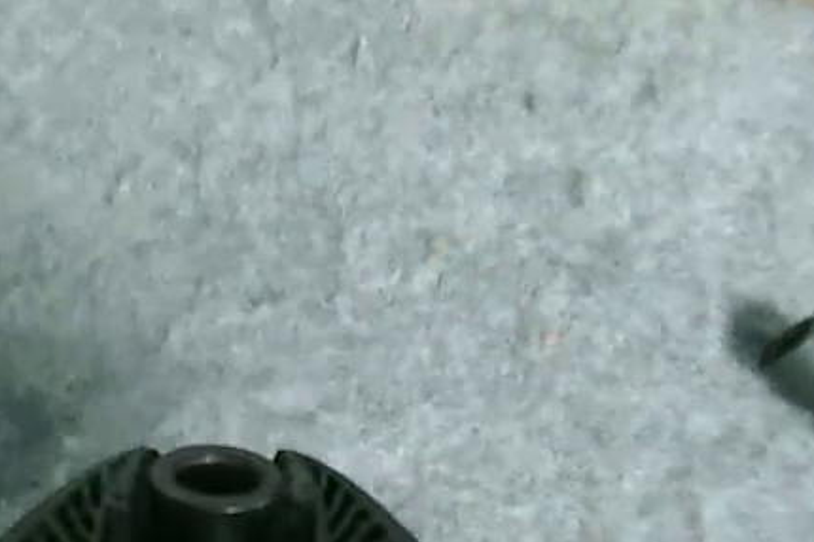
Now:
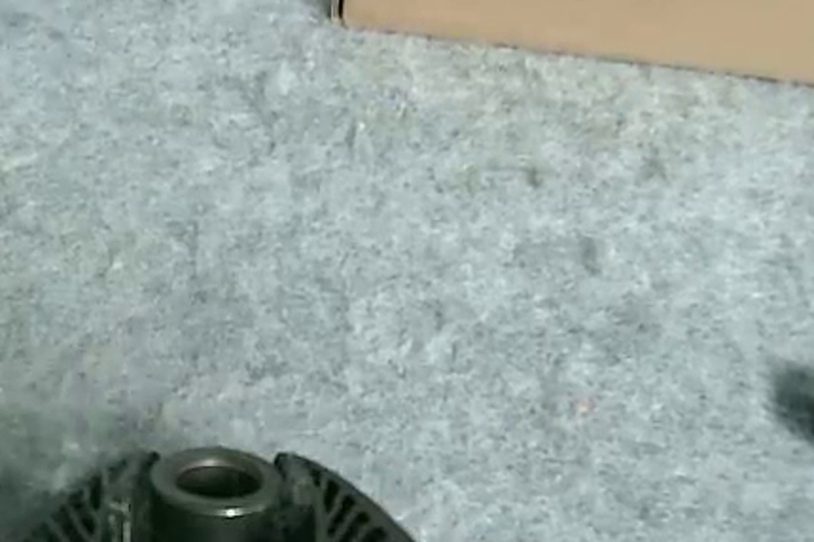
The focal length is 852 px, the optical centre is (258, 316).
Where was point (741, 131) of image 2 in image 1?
[740, 53]
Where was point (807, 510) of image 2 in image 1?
[741, 437]
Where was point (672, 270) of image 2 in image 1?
[653, 202]
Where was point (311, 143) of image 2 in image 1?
[314, 57]
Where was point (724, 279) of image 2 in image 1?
[700, 213]
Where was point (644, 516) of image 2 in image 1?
[597, 439]
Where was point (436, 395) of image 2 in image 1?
[420, 323]
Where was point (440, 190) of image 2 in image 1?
[437, 112]
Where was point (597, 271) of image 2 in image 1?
[581, 203]
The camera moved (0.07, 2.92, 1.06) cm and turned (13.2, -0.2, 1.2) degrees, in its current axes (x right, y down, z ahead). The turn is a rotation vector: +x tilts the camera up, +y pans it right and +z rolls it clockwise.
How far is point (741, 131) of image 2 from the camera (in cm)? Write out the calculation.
Match in image 1: (740, 53)
Lens distortion: small
Corrected for the turn = (740, 53) rotated by (-13.2, 0.2, -1.2) degrees = (719, 247)
Shift in y = 247 - 131 = 116 px
Pixels from centre = 247 - 316 = -69 px
Depth = (focal length * move down - pixels from centre * move ahead) / shift = (852 * 2.92 - (-69) * 1.06) / 116 = (2487.84 - (-73.14)) / 116 = 2560.98 / 116 = 22.1 cm
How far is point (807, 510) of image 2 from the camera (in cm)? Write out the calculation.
Match in image 1: (741, 437)
Lens distortion: small
Corrected for the turn = (741, 437) rotated by (-13.2, 0.2, -1.2) degrees = (779, 637)
Shift in y = 637 - 510 = 127 px
Pixels from centre = 637 - 316 = 321 px
Depth = (focal length * move down - pixels from centre * move ahead) / shift = (852 * 2.92 - 321 * 1.06) / 127 = (2487.84 - 340.26) / 127 = 2147.58 / 127 = 16.9 cm
